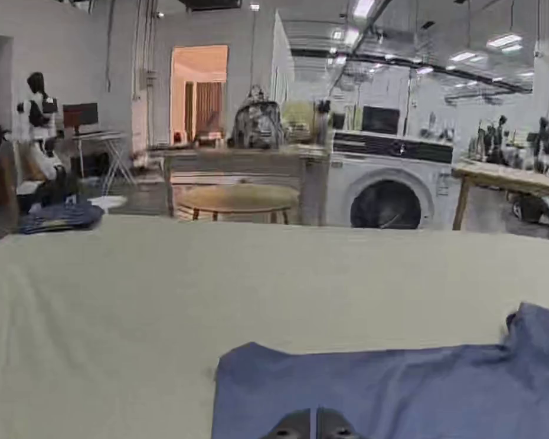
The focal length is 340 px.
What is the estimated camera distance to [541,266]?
2.506 feet

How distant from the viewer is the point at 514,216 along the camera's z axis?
157.77 inches

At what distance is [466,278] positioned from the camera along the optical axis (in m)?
0.69

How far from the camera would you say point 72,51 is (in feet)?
15.38

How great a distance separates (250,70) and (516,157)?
18.085 feet

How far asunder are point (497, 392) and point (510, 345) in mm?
97

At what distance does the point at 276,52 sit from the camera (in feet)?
20.84

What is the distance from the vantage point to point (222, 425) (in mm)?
324

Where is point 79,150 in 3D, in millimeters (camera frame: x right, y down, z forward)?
(-3114, -1169, 4825)

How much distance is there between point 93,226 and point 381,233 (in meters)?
0.88

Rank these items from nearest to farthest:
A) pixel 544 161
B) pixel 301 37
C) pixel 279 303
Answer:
pixel 279 303
pixel 544 161
pixel 301 37

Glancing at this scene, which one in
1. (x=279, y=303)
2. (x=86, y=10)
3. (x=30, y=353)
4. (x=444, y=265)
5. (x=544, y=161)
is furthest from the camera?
(x=86, y=10)

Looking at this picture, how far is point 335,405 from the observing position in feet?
1.15

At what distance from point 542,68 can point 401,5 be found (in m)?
4.02

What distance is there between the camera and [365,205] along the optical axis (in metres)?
1.56

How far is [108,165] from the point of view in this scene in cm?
514.3

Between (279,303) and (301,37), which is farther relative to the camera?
(301,37)

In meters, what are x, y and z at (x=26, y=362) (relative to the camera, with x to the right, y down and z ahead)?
(-0.368, 0.191, 0.375)

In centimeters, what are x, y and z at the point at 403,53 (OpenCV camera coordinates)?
(318.7, -437.6, 766.8)

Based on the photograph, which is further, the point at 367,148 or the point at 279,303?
the point at 367,148

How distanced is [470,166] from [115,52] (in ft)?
20.07

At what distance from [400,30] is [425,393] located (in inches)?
366.99
